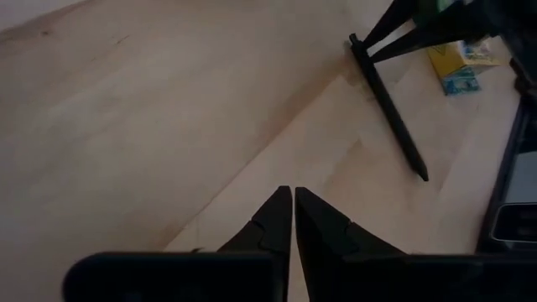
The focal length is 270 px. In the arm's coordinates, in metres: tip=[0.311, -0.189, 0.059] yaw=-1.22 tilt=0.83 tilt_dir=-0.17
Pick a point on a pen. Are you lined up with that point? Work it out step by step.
Pen: at (390, 106)
Where the gripper would land if lowered vertically: (236, 217)
Error right in the image ≈ 0.134 m
Error up in the image ≈ 0.102 m
Image right, in the arm's axes = (cos(yaw), sin(yaw)) = (cos(-1.22), sin(-1.22)) = (0.344, -0.939)
Image up, in the arm's axes = (-sin(yaw), cos(yaw)) = (0.939, 0.344)
Move = error right · image right + error up · image up = 0.134 · (0.344, -0.939) + 0.102 · (0.939, 0.344) = (0.142, -0.091) m
Goal = tip + move = (0.311, -0.189) + (0.142, -0.091) = (0.453, -0.280) m
Length of the move = √(0.142² + (-0.091)²) = 0.169 m
Lined up (within 0.02 m)? 0.169 ≥ 0.02, so no
